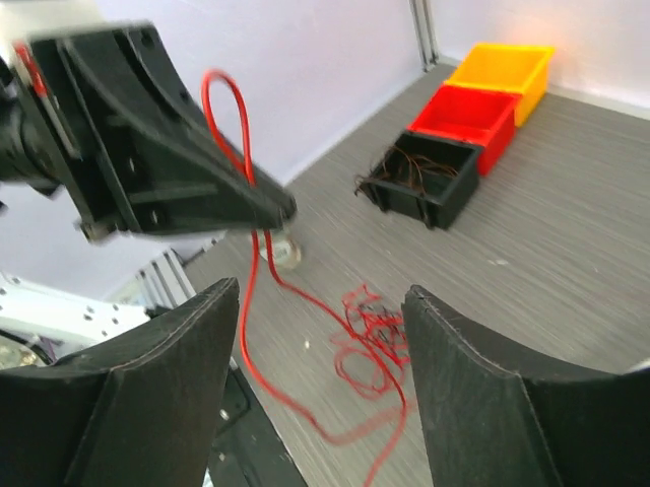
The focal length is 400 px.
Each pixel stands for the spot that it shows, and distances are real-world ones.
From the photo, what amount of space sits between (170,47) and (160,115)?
0.53 meters

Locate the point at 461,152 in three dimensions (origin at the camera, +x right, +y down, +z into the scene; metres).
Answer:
(0.203, -0.136, 0.595)

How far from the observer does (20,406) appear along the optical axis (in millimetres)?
48

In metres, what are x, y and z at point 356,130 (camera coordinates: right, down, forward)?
(0.063, -0.235, 0.828)

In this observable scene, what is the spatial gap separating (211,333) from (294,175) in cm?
76.4

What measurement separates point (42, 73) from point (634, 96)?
0.76 meters

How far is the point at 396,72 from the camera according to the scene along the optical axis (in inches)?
35.59

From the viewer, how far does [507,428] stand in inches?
2.56

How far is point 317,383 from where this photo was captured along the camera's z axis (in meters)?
0.53

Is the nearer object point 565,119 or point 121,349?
point 121,349

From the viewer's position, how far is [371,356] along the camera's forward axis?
0.53 meters

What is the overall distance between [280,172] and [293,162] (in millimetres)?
35

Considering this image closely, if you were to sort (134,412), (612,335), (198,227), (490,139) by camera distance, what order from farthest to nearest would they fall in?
(490,139)
(612,335)
(198,227)
(134,412)

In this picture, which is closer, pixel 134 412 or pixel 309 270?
pixel 134 412

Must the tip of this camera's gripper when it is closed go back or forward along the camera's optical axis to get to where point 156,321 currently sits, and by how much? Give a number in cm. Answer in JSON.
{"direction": "back", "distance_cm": 4.7}

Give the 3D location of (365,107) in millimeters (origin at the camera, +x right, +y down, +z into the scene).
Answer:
(88, -310, 902)

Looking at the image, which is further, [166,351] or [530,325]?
[530,325]

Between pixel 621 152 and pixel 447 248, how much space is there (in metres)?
0.29

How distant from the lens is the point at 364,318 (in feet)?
1.86

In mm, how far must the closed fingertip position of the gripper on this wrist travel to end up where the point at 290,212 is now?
64

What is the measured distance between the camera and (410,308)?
136 mm

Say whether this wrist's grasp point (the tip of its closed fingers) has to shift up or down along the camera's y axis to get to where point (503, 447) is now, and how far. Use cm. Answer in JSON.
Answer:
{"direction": "down", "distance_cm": 1.7}

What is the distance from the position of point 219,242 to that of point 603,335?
62.7 centimetres

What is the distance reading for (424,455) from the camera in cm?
43.9

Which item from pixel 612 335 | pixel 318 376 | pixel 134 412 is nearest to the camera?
pixel 134 412

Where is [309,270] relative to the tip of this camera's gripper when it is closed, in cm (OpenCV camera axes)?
(-2.6, 2.7, 50.4)

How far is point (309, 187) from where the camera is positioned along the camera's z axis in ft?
2.55
